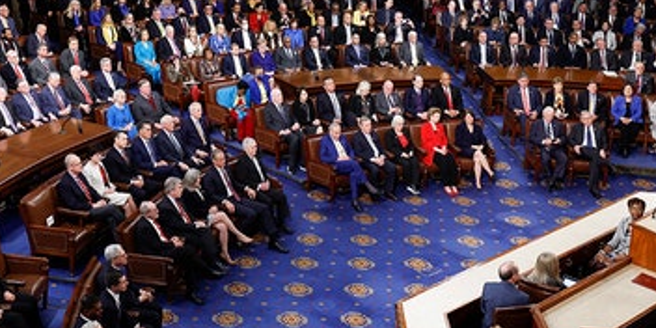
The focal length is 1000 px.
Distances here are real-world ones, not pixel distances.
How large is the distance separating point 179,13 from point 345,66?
3488mm

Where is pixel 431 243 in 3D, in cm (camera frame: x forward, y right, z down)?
(1151, 115, 89)

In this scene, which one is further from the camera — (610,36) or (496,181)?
(610,36)

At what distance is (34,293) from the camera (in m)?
8.77

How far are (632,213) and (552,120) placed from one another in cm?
421

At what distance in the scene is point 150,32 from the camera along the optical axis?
55.3 feet

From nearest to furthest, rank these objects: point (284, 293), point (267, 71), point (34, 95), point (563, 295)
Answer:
point (563, 295) → point (284, 293) → point (34, 95) → point (267, 71)

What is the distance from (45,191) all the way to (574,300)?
207 inches

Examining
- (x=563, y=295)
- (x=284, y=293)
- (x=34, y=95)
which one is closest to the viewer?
(x=563, y=295)

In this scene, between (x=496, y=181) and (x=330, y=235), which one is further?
(x=496, y=181)

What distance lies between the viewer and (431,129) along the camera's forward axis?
43.5 ft

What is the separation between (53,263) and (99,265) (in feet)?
6.21

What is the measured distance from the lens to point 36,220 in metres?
9.86

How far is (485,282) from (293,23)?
10.6 m

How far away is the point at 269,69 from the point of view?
628 inches

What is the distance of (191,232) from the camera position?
10103 millimetres

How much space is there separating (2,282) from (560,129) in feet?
26.2

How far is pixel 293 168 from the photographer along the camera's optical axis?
13228 millimetres

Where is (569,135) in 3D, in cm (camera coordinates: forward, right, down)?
(1364, 317, -39)

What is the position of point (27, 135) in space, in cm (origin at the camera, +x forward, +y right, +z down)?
(1205, -369, -35)

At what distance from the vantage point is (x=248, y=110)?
1399 cm

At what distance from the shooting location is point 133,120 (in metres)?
13.2

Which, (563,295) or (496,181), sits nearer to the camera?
(563,295)
